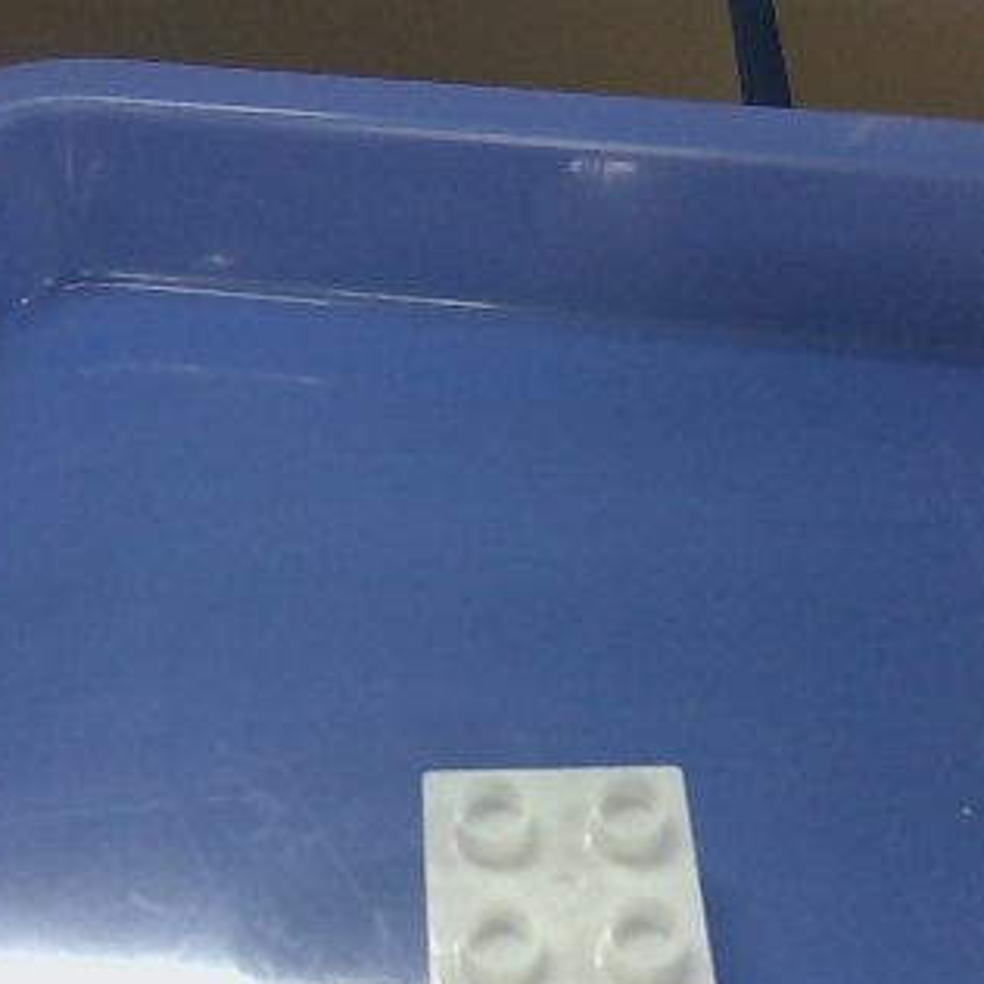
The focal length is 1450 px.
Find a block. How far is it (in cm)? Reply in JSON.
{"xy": [565, 867], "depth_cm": 16.7}
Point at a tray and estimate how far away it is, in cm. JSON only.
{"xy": [191, 459], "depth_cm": 23.6}
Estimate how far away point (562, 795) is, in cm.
17.2
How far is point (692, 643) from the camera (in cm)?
21.4
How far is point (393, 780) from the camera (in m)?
0.201
